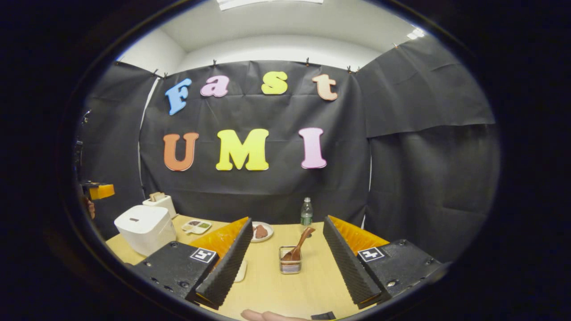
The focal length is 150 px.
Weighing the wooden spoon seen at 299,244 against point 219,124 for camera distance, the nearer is the wooden spoon seen at 299,244.
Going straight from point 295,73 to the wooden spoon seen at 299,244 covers 130.4 cm.
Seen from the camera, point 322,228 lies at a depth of 73.9 cm.
